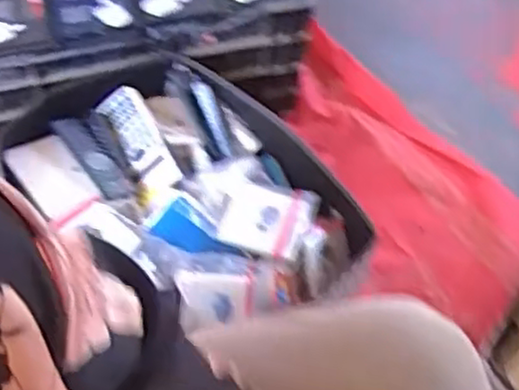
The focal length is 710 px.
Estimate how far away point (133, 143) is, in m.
0.93
